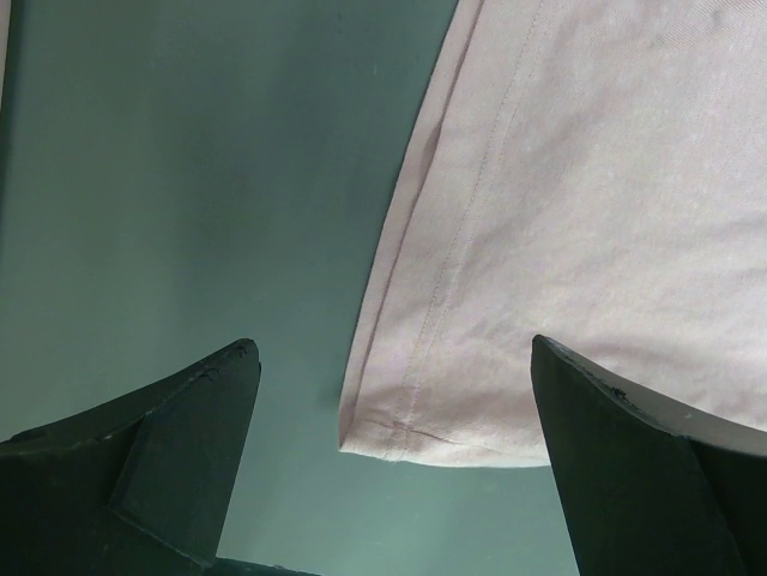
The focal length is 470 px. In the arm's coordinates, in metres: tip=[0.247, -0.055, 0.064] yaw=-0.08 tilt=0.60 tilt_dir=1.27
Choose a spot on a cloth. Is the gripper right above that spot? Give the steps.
Cloth: pixel (579, 203)
Where the gripper would land: (377, 301)
Gap right in the image ≈ 0.083 m
Gap up in the image ≈ 0.039 m
Image right, in the arm's axes = (cos(yaw), sin(yaw)) = (cos(-0.08), sin(-0.08)) = (0.997, -0.080)
Image up, in the arm's axes = (-sin(yaw), cos(yaw)) = (0.080, 0.997)
Move = gap right * image right + gap up * image up = 0.083 * (0.997, -0.080) + 0.039 * (0.080, 0.997) = (0.086, 0.032) m
New position = tip + move = (0.247, -0.055) + (0.086, 0.032) = (0.333, -0.023) m
Length of the move = sqrt(0.086^2 + 0.032^2) = 0.092 m
Lined up (within 0.02 m)? 0.092 >= 0.02, so no
